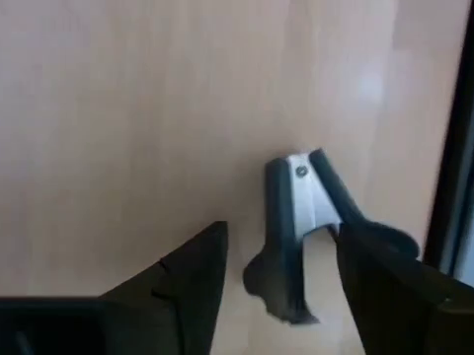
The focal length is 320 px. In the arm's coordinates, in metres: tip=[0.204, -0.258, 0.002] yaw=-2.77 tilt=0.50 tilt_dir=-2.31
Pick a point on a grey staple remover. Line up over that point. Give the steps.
Grey staple remover: at (296, 232)
Where the gripper would land: (280, 236)
Error right in the picture ~ -0.001 m
Error up in the picture ~ 0.005 m
Picture right, in the arm's axes = (cos(yaw), sin(yaw)) = (cos(-2.77), sin(-2.77)) = (-0.932, -0.363)
Picture up, in the arm's axes = (-sin(yaw), cos(yaw)) = (0.363, -0.932)
Move = error right * picture right + error up * picture up = -0.001 * (-0.932, -0.363) + 0.005 * (0.363, -0.932) = (0.003, -0.004) m
Goal = tip + move = (0.204, -0.258) + (0.003, -0.004) = (0.207, -0.262) m
Distance to move = sqrt(0.003**2 + (-0.004)**2) = 0.005 m
Already lined up (within 0.02 m)? 0.005 < 0.02, so yes
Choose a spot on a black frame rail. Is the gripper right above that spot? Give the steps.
Black frame rail: at (460, 129)
Where the gripper would land: (280, 236)
Error right in the picture ~ 0.107 m
Error up in the picture ~ 0.037 m
Picture right, in the arm's axes = (cos(yaw), sin(yaw)) = (cos(-2.77), sin(-2.77)) = (-0.932, -0.363)
Picture up, in the arm's axes = (-sin(yaw), cos(yaw)) = (0.363, -0.932)
Move = error right * picture right + error up * picture up = 0.107 * (-0.932, -0.363) + 0.037 * (0.363, -0.932) = (-0.086, -0.073) m
Goal = tip + move = (0.204, -0.258) + (-0.086, -0.073) = (0.118, -0.331) m
Distance to move = sqrt((-0.086)**2 + (-0.073)**2) = 0.113 m
Lined up (within 0.02 m)? 0.113 >= 0.02, so no
